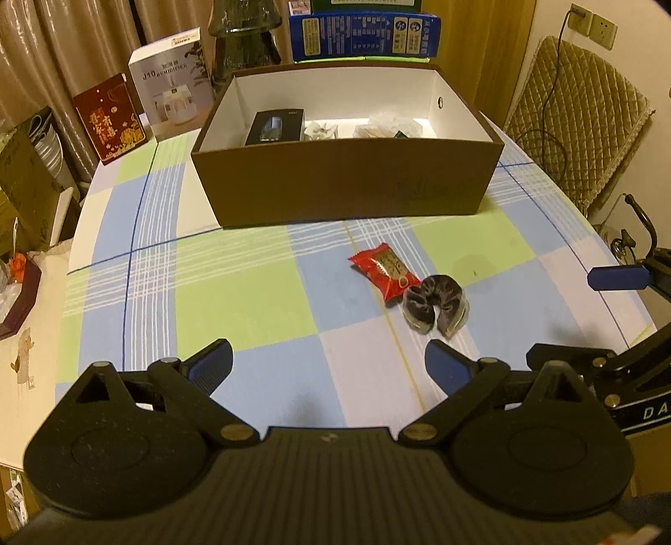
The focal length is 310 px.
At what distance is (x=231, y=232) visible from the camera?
38.4 cm

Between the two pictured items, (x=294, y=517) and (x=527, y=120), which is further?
(x=527, y=120)

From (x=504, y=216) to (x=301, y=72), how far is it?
0.383 meters

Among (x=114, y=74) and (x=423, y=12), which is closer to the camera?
(x=423, y=12)

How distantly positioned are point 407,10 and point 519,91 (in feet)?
2.268

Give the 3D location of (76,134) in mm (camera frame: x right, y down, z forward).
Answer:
(-1263, -664, 1075)

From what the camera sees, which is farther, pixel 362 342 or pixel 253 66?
pixel 253 66

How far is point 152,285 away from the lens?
340 millimetres

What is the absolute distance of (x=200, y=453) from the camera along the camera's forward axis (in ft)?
0.168

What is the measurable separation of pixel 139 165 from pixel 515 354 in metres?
0.643

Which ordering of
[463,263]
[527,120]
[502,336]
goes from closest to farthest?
[502,336] < [463,263] < [527,120]

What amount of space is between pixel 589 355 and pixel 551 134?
3.102 ft

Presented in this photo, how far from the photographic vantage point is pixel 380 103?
1.605 feet

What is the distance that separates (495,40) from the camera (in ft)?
2.226

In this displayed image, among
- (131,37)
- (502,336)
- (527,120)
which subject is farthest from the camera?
(131,37)

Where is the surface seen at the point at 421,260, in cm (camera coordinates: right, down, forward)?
(10.7, -0.8, 35.0)

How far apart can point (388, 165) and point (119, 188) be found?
0.451m

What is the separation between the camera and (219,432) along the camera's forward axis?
2.37 inches

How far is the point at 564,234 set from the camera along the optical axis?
36.5cm

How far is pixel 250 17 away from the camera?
0.368m

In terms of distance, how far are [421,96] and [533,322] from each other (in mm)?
410

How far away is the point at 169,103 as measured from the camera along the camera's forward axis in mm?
462

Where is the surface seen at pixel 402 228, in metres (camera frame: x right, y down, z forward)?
(0.091, -0.048, 0.379)
